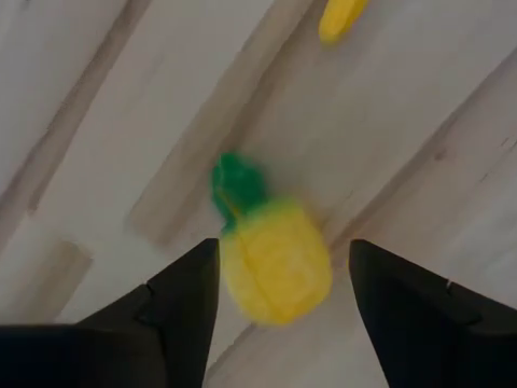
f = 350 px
Could you tell me how far to the left or right the green leaf is from the fingers?
left by 0.016 m
What's the remaining forward stroke to the green leaf?
0.047 m
